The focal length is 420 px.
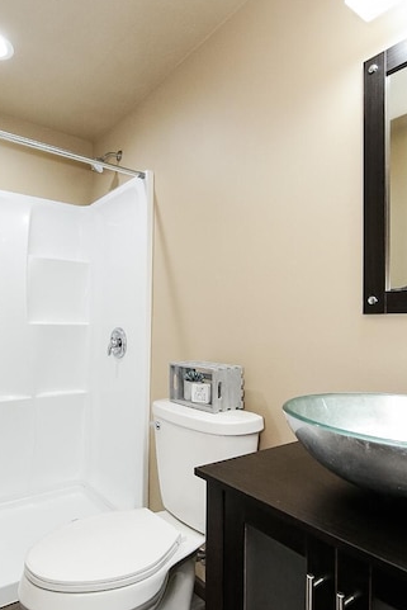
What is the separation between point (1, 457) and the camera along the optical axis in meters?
2.25

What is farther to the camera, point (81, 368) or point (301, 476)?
point (81, 368)

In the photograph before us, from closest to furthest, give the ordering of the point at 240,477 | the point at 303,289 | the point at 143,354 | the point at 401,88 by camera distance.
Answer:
the point at 240,477
the point at 401,88
the point at 303,289
the point at 143,354

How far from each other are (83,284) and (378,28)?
1992 millimetres

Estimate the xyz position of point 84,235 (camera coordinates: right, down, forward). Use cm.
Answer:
(-78, -44, 263)

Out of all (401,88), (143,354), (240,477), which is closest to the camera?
(240,477)

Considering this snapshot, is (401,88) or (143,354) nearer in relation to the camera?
(401,88)

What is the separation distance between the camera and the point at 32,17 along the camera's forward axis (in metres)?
1.61

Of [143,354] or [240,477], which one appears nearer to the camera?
[240,477]

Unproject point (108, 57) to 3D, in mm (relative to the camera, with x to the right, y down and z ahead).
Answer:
(-437, -1092, 1868)

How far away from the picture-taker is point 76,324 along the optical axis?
2575 mm

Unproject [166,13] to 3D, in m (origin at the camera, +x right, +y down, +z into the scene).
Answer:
(-0.15, -1.10, 1.63)

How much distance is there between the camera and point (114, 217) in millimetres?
2365

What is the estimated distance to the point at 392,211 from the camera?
1.13 metres

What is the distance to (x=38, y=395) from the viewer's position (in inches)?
94.9

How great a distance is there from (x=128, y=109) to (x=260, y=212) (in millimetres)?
1261

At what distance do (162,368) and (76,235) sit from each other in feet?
3.80

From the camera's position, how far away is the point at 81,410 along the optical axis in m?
2.57

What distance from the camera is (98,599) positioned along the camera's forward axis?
3.49ft

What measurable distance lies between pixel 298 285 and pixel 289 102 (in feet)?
1.97

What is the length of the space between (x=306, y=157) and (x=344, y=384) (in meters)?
0.69

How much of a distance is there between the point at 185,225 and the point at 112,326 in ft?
2.74

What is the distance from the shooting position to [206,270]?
172 cm
